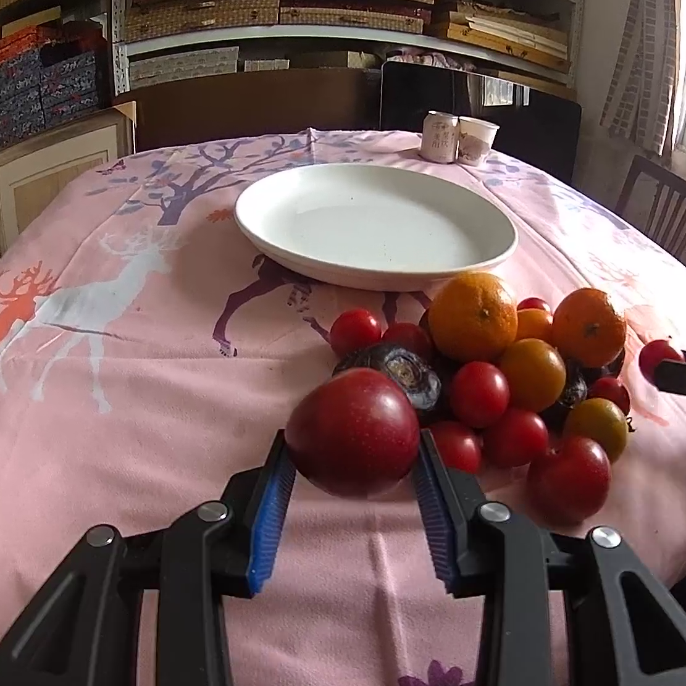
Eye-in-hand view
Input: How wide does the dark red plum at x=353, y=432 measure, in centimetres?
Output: 3.6
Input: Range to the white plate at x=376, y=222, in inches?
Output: 14.4
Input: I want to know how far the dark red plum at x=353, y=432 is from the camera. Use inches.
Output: 3.8
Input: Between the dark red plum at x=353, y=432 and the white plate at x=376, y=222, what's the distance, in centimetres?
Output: 30.7
